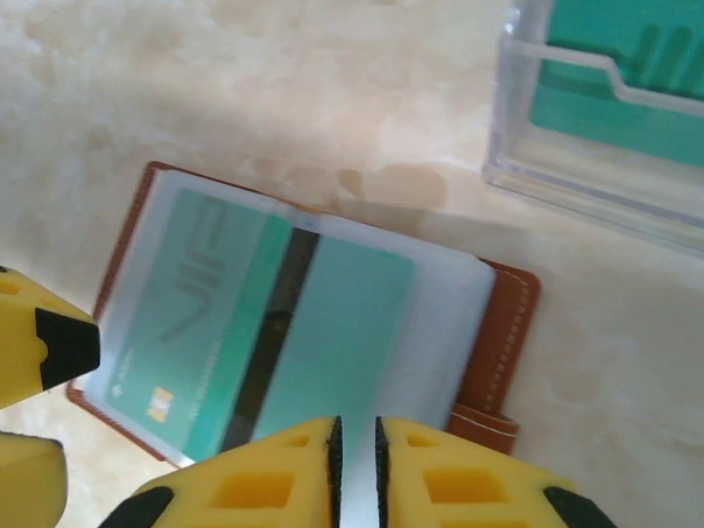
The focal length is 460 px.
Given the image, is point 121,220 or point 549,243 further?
point 121,220

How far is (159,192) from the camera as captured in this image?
0.174m

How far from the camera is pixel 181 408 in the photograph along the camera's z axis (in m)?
0.156

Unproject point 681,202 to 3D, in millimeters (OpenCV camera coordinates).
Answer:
(89, -17, 122)

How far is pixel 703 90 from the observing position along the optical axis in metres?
0.104

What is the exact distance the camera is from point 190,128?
19.3cm

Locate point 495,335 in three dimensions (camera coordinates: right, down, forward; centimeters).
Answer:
(4.1, 2.0, 13.0)

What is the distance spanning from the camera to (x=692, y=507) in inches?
4.35

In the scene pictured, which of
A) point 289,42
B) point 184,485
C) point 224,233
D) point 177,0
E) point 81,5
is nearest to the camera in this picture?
point 184,485

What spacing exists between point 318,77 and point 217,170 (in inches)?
2.12

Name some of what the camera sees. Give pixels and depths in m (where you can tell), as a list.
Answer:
- clear sleeve (444,319)
- box (619,122): 0.119 m

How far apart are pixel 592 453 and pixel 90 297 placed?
19.6cm

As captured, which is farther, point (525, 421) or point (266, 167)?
point (266, 167)

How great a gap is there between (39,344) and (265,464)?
89 millimetres

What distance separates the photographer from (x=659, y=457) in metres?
0.115

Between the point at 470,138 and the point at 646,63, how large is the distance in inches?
2.05

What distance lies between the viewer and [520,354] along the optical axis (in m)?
0.131

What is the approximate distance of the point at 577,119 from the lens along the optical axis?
127 millimetres
